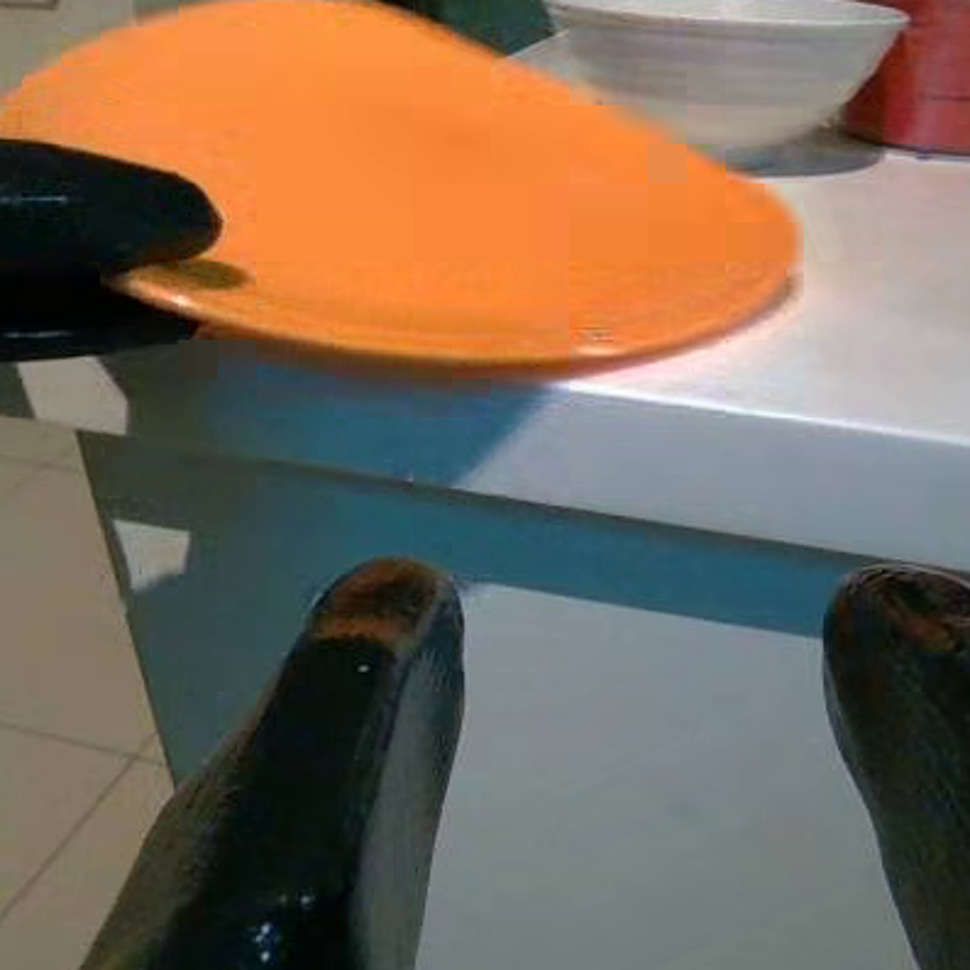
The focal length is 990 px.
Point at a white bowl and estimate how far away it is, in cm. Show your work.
Position in the image: (741, 72)
Endpoints: (571, 62), (866, 80)
Apparent span = √((866 − 571)² + (80 − 62)²) = 296 px
Actual span ≈ 12.0 cm
Distance from the camera = focal length × actual span / apparent span = 990 × 12.0 / 296 = 40.1 cm
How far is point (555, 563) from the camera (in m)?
0.269
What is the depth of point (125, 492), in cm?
30.5
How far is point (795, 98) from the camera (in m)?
0.388
